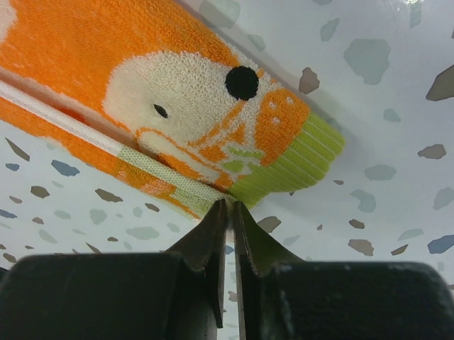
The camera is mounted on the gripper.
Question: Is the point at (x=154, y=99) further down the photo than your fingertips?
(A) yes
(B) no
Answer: B

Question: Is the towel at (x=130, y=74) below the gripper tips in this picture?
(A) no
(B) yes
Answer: A

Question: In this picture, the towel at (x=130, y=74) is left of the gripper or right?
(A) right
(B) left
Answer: B

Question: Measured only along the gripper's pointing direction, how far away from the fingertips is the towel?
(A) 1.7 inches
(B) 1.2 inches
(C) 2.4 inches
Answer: B

